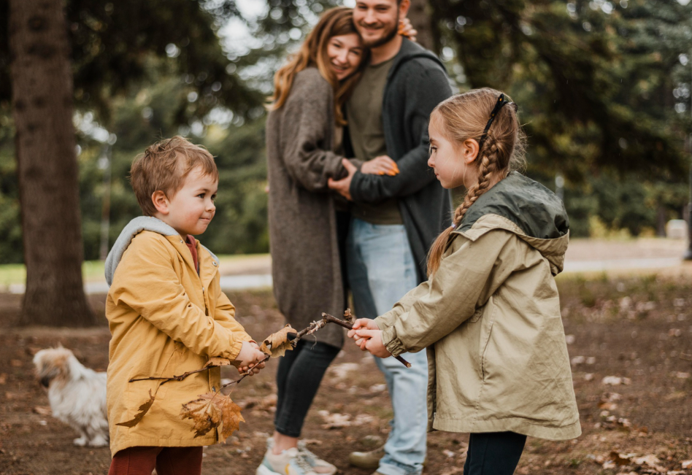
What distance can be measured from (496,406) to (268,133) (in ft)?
6.09

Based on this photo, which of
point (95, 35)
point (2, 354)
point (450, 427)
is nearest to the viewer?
point (450, 427)

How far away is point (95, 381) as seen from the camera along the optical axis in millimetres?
3946

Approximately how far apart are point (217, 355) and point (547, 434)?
1.07m

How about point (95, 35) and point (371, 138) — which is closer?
point (371, 138)

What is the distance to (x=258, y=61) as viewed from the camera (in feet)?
95.4

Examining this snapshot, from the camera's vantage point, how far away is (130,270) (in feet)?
7.26

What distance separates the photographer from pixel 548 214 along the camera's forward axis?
7.08ft

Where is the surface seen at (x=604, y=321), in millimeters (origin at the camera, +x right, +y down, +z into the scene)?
(3098, 1008, 8238)

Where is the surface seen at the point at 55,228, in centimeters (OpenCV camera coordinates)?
(-304, -9, 718)

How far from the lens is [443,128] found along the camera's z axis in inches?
92.2

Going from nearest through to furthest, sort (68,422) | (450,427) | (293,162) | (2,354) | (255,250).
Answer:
(450,427)
(293,162)
(68,422)
(2,354)
(255,250)

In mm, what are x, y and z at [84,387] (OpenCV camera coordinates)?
(-1488, 855, 3897)

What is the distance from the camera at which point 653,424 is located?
4130 millimetres

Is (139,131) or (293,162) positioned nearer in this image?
(293,162)

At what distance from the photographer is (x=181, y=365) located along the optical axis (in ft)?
7.53

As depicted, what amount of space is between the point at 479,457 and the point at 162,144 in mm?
1498

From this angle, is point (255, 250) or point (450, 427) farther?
point (255, 250)

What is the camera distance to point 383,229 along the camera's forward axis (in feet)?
10.9

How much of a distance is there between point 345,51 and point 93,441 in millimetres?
2545

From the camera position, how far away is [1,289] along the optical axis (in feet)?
43.1

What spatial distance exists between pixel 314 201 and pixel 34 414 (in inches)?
101

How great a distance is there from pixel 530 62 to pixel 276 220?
9.31 metres
